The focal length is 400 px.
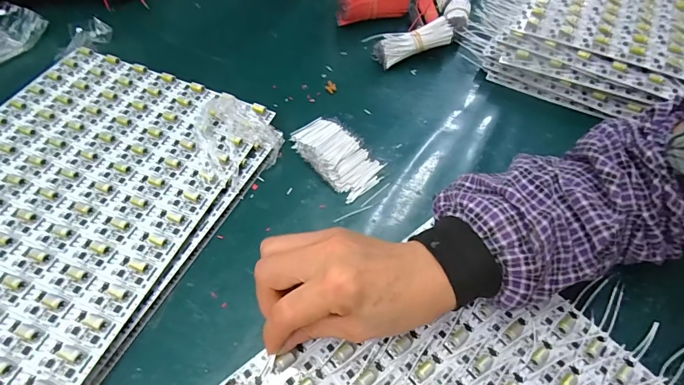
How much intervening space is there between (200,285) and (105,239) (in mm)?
80

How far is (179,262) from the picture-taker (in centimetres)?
31.0

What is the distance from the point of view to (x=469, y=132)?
413 mm

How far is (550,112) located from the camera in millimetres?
438

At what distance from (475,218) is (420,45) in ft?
0.866

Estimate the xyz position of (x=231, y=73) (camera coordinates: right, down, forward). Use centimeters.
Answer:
(-12.4, -13.4, 45.2)

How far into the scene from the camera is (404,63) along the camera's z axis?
18.27 inches

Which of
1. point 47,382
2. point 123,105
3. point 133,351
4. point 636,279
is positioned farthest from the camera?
point 123,105

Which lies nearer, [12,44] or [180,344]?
[180,344]

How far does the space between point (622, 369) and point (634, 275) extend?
0.081 metres

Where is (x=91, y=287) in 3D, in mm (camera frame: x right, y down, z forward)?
(-178, 68, 285)

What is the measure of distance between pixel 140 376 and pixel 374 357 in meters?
0.161

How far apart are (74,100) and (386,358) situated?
1.229 ft

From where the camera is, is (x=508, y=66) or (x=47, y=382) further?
(x=508, y=66)

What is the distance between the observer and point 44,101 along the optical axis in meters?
0.389

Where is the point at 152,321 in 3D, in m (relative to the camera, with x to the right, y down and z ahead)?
(-0.139, 0.095, 0.293)

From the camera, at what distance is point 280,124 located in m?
0.407

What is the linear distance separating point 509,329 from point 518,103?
0.261 metres

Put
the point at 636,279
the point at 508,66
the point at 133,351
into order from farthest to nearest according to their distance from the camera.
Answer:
1. the point at 508,66
2. the point at 636,279
3. the point at 133,351

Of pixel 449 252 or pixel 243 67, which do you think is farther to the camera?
pixel 243 67

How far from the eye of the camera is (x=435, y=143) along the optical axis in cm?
40.3

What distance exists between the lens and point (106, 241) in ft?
0.996

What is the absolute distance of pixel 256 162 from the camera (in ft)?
1.217
